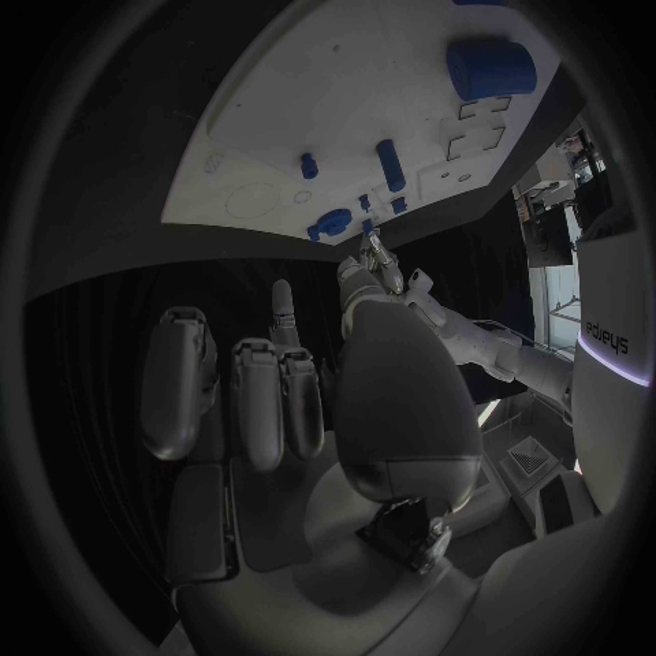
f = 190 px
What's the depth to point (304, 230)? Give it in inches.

Approximately 12.1 in.

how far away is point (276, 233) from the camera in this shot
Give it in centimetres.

Approximately 28.2 cm.

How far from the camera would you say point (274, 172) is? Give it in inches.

Approximately 5.9 in.

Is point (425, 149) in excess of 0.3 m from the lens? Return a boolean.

False

